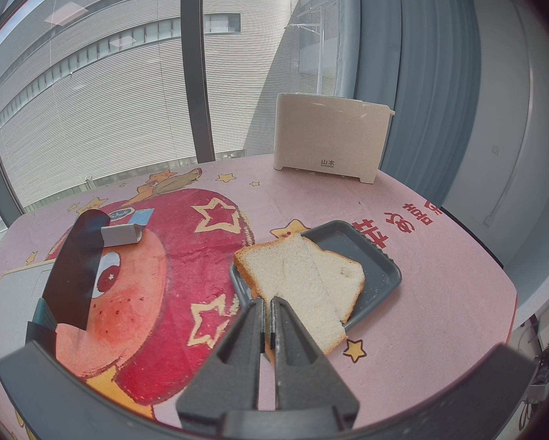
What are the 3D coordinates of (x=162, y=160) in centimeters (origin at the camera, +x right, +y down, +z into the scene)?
(-49.5, -26.6, 63.7)

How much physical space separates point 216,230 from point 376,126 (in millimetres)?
331

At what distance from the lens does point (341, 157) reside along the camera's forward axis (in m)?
0.317

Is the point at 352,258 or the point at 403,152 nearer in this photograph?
the point at 352,258

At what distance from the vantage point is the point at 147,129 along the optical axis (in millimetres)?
535

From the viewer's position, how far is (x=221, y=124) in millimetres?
620

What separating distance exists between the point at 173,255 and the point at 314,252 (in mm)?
159

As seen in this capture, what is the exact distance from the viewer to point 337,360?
10.6cm

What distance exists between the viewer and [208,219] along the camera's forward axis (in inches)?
9.00

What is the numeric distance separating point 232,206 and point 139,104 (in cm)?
66.4

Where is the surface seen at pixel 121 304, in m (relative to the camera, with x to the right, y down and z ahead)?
(-0.150, 0.086, 0.120)

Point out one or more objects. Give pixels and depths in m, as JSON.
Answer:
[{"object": "dark tray", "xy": [382, 268], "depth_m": 0.168}]

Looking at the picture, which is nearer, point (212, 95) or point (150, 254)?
point (150, 254)

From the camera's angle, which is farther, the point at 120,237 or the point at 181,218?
the point at 181,218

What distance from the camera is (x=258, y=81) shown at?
55.8 cm

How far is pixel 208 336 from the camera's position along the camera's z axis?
0.116m

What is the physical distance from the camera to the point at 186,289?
0.146 meters

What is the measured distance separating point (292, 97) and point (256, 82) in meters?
0.443
